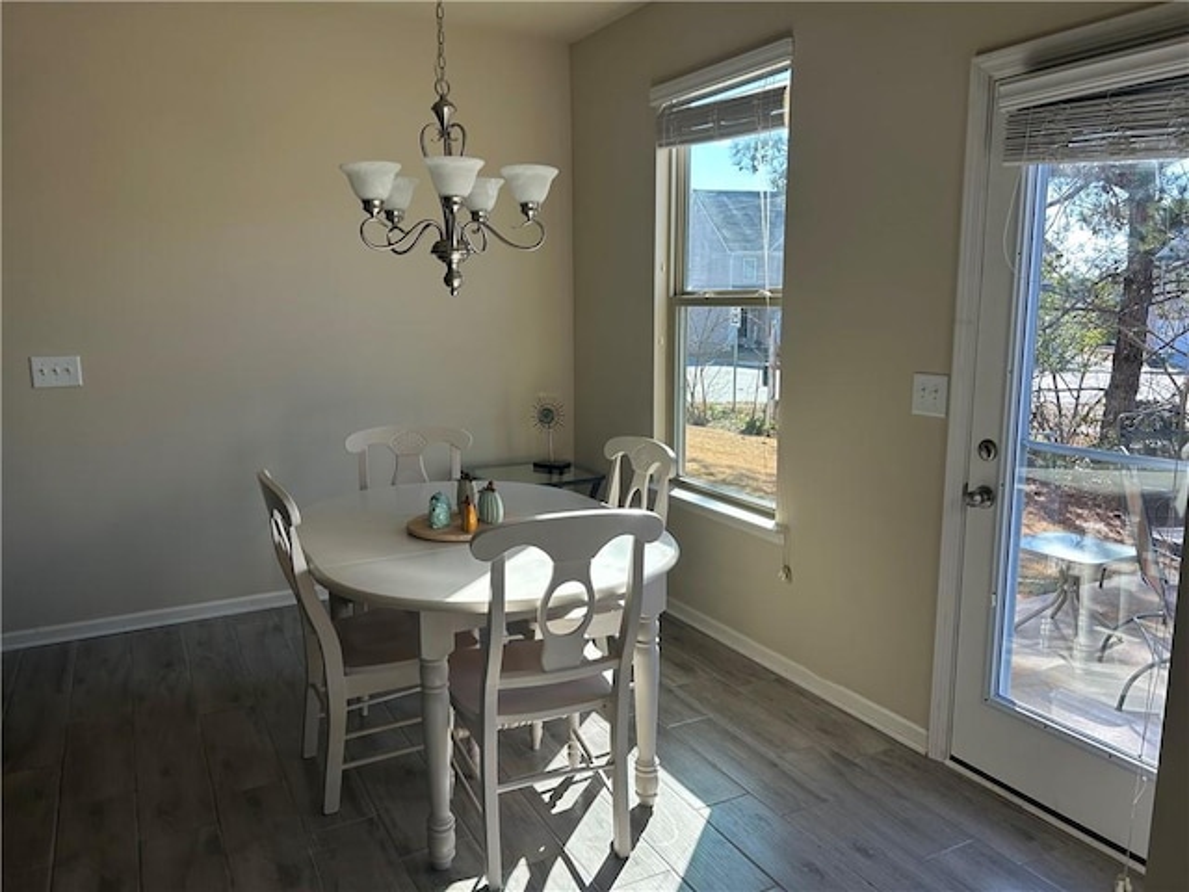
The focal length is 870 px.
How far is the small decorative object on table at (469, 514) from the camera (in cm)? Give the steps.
Opposite edges: (467, 494), (471, 535)
Actual span ≈ 12.1 cm
Span in the image = √((471 − 467)² + (535 − 494)²) = 41 px
Distance from the camera = focal length × actual span / span in the image = 870 × 12.1 / 41 = 256.8 cm
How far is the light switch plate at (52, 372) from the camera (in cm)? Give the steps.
Opposite edges: (30, 372), (82, 371)
Actual span ≈ 20.8 cm
Span in the image = √((82 − 30)² + (372 − 371)²) = 52 px
Distance from the camera = focal length × actual span / span in the image = 870 × 20.8 / 52 = 348.0 cm
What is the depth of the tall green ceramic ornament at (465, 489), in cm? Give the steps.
Opposite edges: (466, 471), (466, 504)
Actual span ≈ 10.2 cm
Span in the image = 504 − 471 = 33 px
Distance from the camera = focal length × actual span / span in the image = 870 × 10.2 / 33 = 268.9 cm
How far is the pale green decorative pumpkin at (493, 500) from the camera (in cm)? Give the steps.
Opposite edges: (489, 480), (493, 525)
Actual span ≈ 13.5 cm
Span in the image = √((493 − 489)² + (525 − 480)²) = 45 px
Distance from the camera = focal length × actual span / span in the image = 870 × 13.5 / 45 = 261.0 cm
